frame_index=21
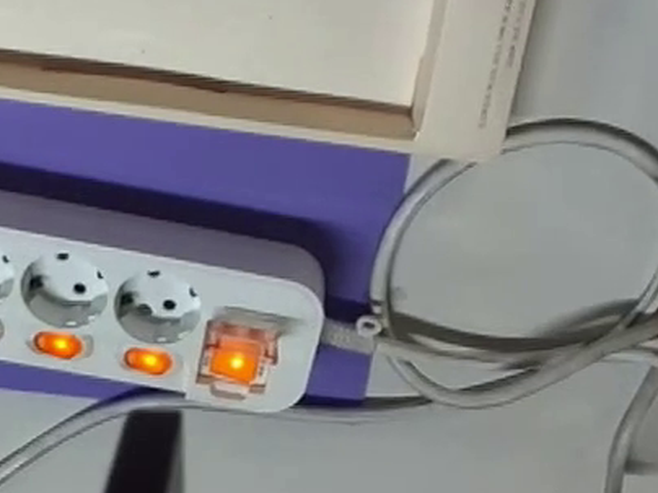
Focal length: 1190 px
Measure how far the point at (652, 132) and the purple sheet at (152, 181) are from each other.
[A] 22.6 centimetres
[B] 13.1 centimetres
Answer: A
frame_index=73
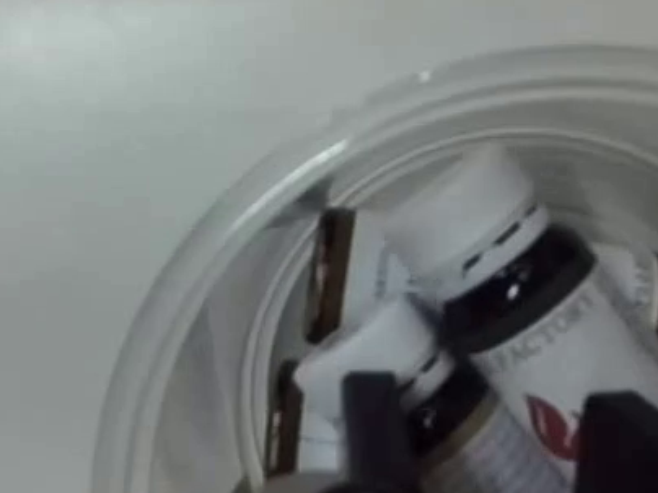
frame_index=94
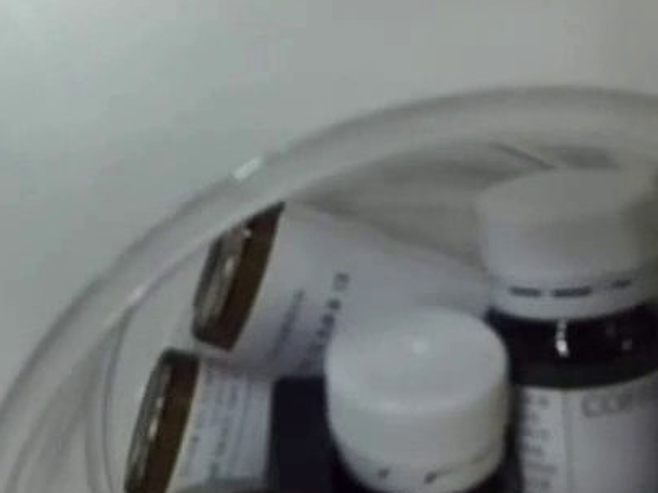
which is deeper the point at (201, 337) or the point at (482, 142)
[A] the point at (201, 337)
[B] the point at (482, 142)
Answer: B
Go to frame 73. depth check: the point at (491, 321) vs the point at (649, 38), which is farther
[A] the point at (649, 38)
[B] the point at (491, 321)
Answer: A
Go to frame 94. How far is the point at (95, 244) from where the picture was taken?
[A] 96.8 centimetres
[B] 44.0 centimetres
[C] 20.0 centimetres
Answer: C
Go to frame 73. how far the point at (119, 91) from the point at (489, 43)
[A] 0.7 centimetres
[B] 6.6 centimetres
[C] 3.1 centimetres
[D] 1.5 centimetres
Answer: B
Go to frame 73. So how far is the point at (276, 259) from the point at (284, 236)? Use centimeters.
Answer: 0.4 centimetres
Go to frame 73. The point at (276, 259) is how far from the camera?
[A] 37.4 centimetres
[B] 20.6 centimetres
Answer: B
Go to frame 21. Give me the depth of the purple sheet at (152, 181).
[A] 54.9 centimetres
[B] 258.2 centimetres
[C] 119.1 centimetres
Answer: A
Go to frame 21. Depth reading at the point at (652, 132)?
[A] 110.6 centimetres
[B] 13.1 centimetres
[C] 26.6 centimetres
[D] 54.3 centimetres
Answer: D
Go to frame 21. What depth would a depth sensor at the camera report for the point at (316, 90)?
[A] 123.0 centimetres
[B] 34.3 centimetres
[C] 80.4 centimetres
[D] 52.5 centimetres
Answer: D
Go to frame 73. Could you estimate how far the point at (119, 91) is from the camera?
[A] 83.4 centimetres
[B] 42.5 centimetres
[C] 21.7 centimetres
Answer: C
